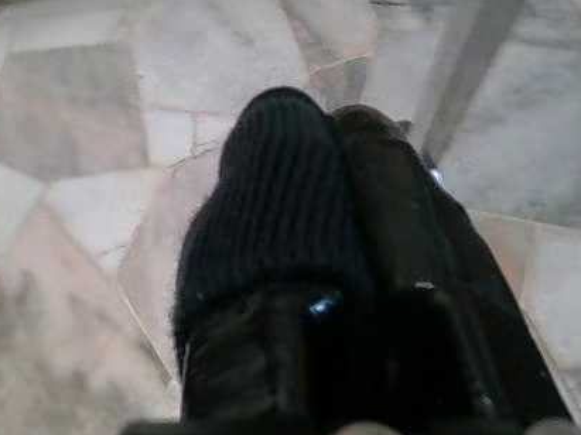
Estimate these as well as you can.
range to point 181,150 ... 87cm
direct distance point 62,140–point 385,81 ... 52cm
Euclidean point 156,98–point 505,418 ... 90cm
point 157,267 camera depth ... 80cm
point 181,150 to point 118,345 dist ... 30cm
